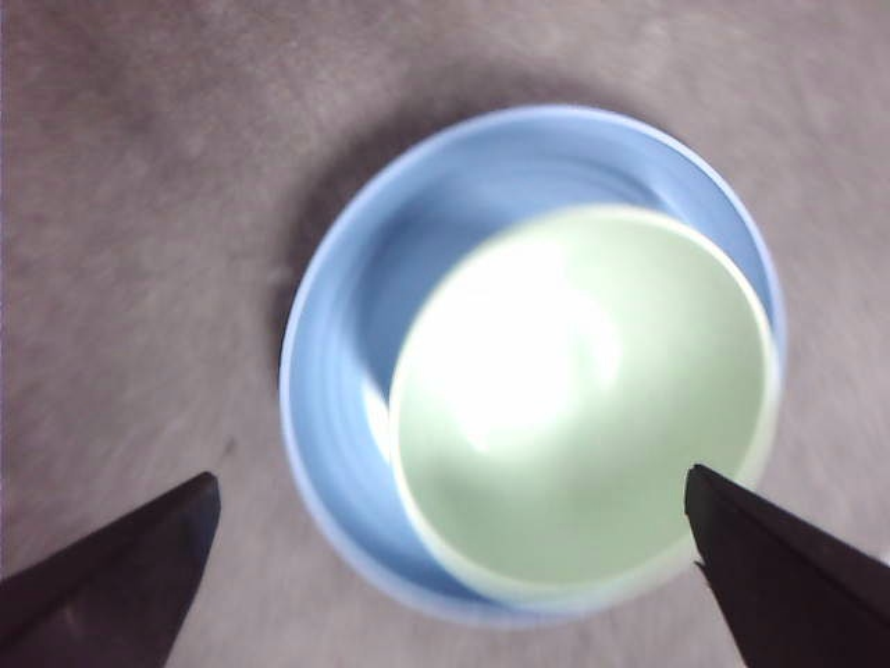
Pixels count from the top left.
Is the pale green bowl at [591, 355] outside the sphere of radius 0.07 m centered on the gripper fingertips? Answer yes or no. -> Yes.
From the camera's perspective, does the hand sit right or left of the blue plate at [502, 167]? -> left
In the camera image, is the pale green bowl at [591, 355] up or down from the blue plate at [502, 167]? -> down
